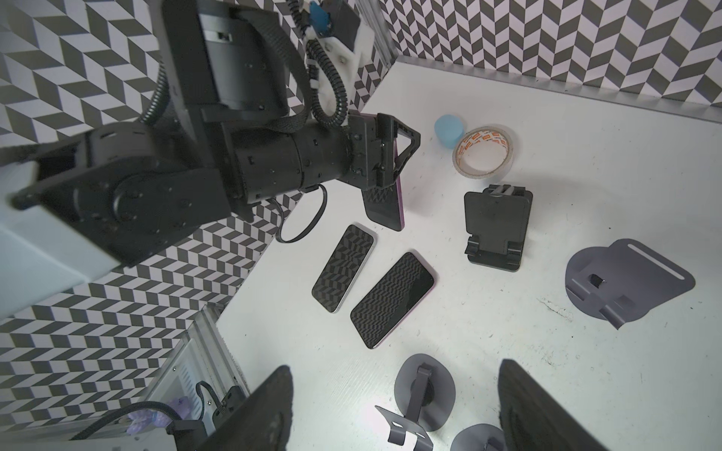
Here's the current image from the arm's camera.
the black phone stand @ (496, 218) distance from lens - 29.3 centimetres
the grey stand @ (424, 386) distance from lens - 32.4 centimetres
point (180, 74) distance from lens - 14.8 centimetres
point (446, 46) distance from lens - 49.5 centimetres
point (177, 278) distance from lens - 52.8 centimetres
